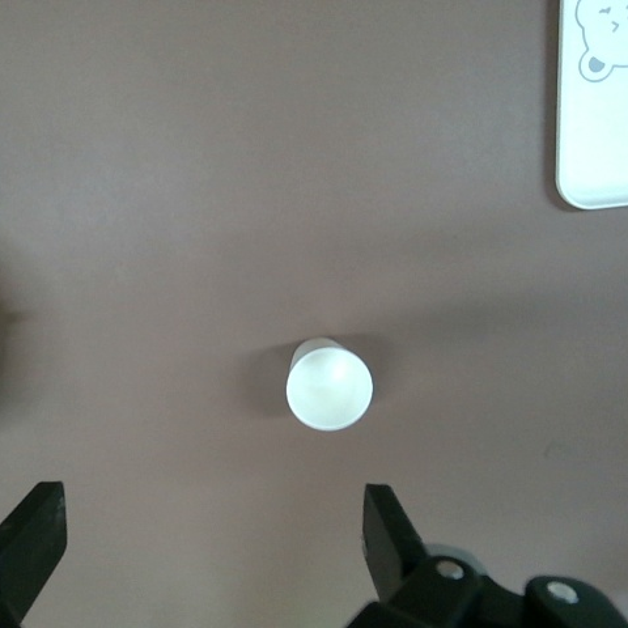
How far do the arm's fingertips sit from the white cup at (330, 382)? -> 303 millimetres
